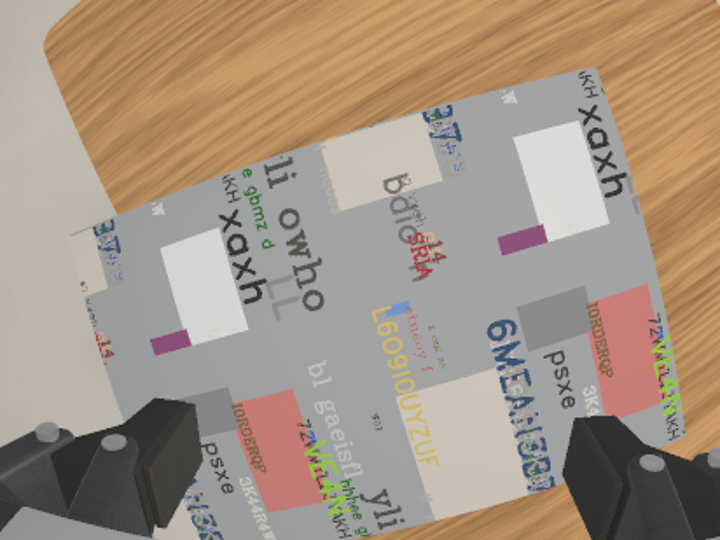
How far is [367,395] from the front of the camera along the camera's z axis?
0.172 metres

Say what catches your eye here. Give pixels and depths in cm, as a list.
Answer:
- book [390, 317]: 17.0 cm

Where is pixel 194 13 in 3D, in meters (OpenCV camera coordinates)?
(-0.070, -0.107, 0.193)

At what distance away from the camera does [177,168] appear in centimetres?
19.7

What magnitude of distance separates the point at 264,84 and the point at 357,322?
9.8 cm

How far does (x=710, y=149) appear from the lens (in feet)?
0.571

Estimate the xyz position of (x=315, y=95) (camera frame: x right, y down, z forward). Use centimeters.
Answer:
(-1.7, -6.6, 19.0)

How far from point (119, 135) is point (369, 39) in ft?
0.362

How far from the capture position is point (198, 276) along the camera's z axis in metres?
0.176

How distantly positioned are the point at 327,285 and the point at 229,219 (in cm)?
4.1

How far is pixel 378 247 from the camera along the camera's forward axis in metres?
0.169

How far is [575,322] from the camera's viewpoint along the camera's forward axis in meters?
0.163

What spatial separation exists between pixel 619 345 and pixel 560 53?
11.2 cm

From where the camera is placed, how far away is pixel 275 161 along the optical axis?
17.1 centimetres

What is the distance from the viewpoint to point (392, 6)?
0.185 metres
